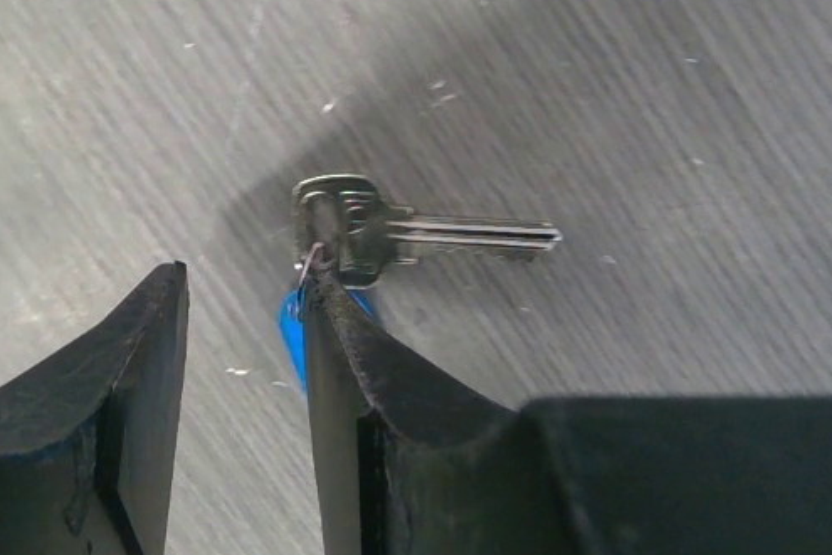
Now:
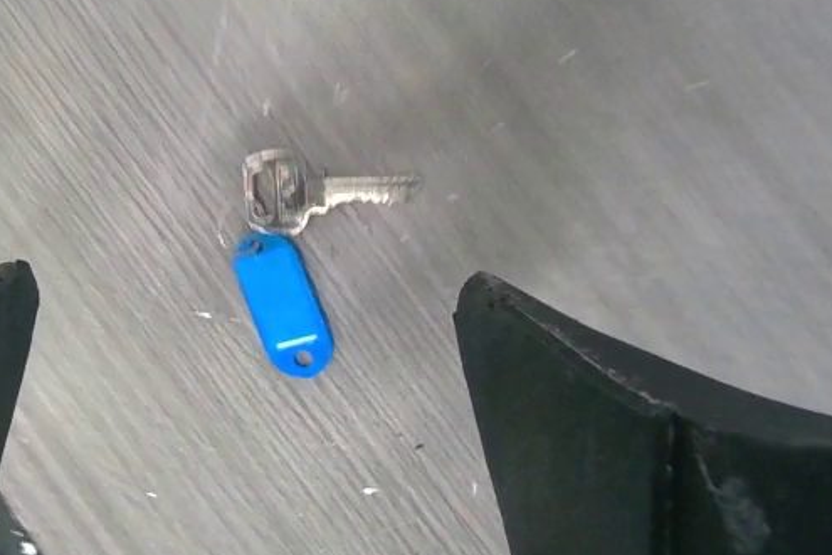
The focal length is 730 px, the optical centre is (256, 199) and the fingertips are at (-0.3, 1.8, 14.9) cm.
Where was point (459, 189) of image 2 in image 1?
[618, 250]
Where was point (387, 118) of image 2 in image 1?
[510, 131]
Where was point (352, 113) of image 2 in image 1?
[455, 122]
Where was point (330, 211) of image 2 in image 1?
[418, 262]
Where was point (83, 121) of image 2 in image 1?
[73, 108]
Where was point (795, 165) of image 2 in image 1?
out of view
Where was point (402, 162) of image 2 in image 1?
[529, 200]
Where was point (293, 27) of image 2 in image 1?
out of view
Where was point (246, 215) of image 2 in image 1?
[296, 255]
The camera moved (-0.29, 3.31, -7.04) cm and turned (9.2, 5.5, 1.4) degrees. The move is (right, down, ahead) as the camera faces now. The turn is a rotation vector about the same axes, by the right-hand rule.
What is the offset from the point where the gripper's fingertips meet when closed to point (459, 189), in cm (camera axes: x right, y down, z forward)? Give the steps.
In image 1: (618, 250)
Lens distortion: small
With the camera's turn undone = (618, 250) rotated by (-9.2, -5.5, -1.4) degrees = (544, 358)
Parallax in y = 358 - 189 = 169 px
Pixels from centre = 358 - 199 = 159 px
Depth = (focal length * move down - pixels from centre * move ahead) / parallax = (730 * 3.31 - 159 * (-7.04)) / 169 = (2416.3 - (-1119.36)) / 169 = 3535.66 / 169 = 20.9 cm
Right of the camera = (x - centre x) * depth / focal length = (459 - 256) * 20.9 / 730 = 5.8 cm
Down from the camera = (y - centre y) * depth / focal length = (189 - 199) * 20.9 / 730 = -0.3 cm
Offset = (right, down, depth) - fingertips = (5.8, -0.3, 20.9) - (-0.3, 1.8, 14.9) = (6.1, -2.1, 6.0) cm
Between the fingers? no
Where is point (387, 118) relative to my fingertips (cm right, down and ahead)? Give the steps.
In image 1: (510, 131)
Lens distortion: small
With the camera's turn undone = (510, 131) rotated by (-9.2, -5.5, -1.4) degrees = (433, 244)
Parallax in y = 244 - 118 = 126 px
Pixels from centre = 244 - 199 = 45 px
Depth = (focal length * move down - pixels from centre * move ahead) / parallax = (730 * 3.31 - 45 * (-7.04)) / 126 = (2416.3 - (-316.8)) / 126 = 2733.1 / 126 = 21.7 cm
Right of the camera = (x - centre x) * depth / focal length = (387 - 256) * 21.7 / 730 = 3.9 cm
Down from the camera = (y - centre y) * depth / focal length = (118 - 199) * 21.7 / 730 = -2.4 cm
Offset = (right, down, depth) - fingertips = (3.9, -2.4, 21.7) - (-0.3, 1.8, 14.9) = (4.2, -4.2, 6.8) cm
Between the fingers? no
